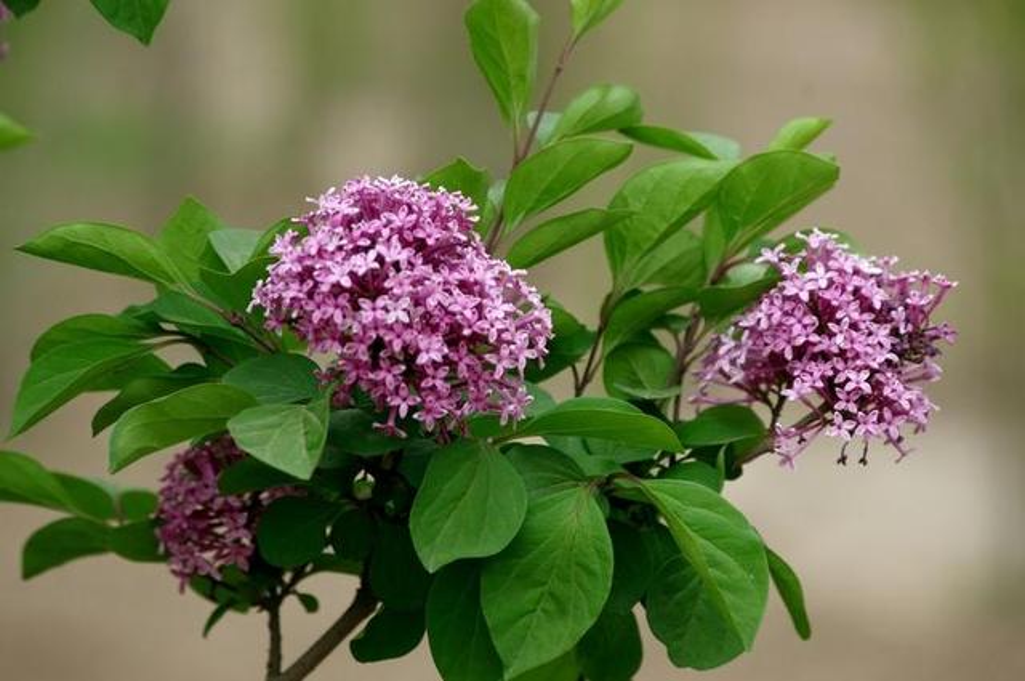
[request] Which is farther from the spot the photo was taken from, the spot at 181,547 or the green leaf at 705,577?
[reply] The spot at 181,547
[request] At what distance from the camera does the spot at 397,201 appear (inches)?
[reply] ~28.9in
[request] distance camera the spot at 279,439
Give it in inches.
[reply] ~27.0in
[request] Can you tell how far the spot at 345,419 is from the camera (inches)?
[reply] ~29.5in
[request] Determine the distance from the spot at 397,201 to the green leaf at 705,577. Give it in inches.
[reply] ~6.0in
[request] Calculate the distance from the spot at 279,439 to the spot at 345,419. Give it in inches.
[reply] ~2.6in
